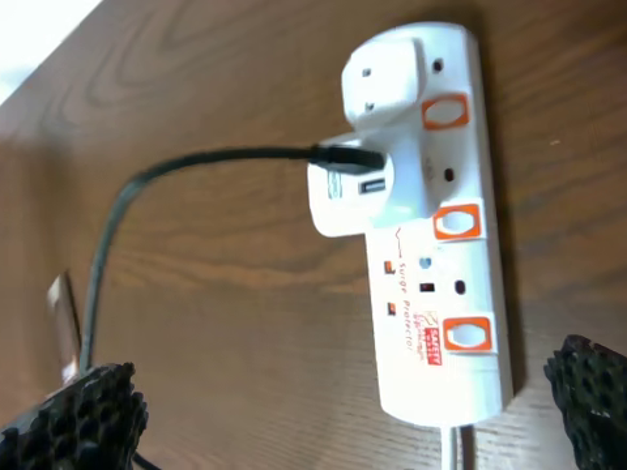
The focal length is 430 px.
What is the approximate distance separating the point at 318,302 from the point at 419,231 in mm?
109

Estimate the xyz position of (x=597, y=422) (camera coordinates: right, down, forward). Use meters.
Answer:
(0.052, 0.034, 0.076)

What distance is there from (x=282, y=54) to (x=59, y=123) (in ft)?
1.548

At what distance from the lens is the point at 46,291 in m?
0.686

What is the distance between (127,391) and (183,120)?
350 mm

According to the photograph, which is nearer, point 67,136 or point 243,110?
point 243,110

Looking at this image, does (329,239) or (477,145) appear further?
(329,239)

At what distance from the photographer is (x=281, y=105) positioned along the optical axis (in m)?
0.313

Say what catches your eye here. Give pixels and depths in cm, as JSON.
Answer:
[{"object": "white adapter", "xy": [357, 196], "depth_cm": 19.7}, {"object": "strip", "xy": [442, 379], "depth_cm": 20.3}]

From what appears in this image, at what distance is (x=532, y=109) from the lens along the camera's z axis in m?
0.198

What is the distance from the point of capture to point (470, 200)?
19.8 centimetres

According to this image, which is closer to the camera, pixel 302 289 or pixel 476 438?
pixel 476 438

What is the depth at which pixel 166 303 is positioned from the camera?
433mm

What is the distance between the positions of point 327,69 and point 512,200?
0.496 ft

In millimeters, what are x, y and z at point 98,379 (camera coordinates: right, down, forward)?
(-43, 29, 86)

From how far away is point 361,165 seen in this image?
17.4 cm

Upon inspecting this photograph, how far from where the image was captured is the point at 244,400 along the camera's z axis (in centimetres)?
35.3

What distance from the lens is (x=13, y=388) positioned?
0.833 meters
